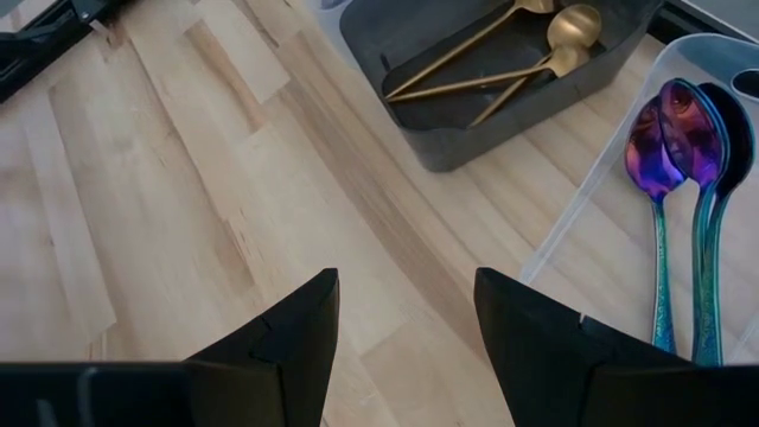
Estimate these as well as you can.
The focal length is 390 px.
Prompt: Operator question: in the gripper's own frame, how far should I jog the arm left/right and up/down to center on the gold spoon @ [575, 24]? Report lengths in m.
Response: 0.155 m right, 0.094 m up

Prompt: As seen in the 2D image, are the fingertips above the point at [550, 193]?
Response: no

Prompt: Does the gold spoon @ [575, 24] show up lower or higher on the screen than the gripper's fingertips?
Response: higher

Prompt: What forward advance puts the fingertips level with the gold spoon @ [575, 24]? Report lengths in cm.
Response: 25.6 cm

